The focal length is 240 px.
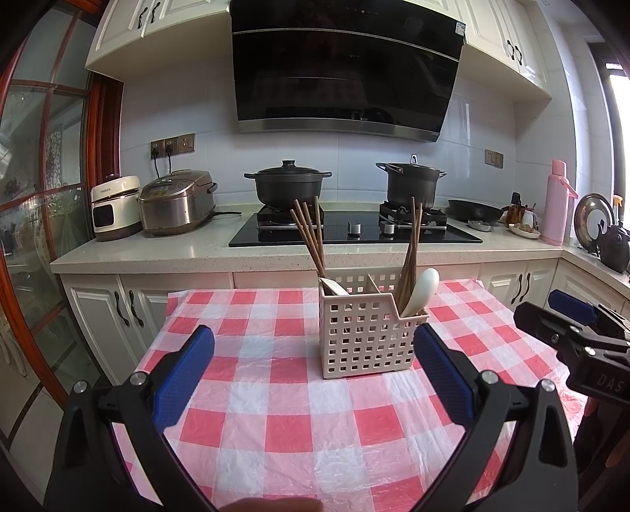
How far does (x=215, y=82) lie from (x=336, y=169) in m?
0.744

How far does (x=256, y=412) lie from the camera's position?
0.886 ft

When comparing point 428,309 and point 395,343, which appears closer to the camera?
point 395,343

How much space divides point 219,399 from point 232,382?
0.126ft

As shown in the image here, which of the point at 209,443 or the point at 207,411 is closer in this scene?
the point at 209,443

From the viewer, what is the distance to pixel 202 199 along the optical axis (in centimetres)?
81.3

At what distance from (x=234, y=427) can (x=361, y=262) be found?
44.8cm

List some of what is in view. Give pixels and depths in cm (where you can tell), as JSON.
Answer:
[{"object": "pink flask", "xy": [557, 207]}, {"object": "beige perforated utensil basket", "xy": [364, 335], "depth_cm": 30.1}, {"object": "counter", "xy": [158, 252], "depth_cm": 58.6}, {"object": "white spoon", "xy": [421, 290], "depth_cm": 30.2}, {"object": "red-and-white checked table", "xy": [291, 425], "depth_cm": 25.3}]

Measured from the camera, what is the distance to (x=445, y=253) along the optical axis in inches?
23.28

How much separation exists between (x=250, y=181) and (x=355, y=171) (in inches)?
19.40

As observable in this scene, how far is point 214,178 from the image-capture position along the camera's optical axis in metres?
1.035

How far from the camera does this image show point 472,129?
101.8 cm

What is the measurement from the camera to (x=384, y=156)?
3.488 ft

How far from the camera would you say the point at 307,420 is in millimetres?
261

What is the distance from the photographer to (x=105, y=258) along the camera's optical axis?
54.4cm

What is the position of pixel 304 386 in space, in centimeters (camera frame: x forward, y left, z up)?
(31.7, 1.3, -18.4)

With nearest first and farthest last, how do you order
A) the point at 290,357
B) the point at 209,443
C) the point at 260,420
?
1. the point at 209,443
2. the point at 260,420
3. the point at 290,357

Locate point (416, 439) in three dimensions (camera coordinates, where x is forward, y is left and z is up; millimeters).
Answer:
(218, -126, -222)
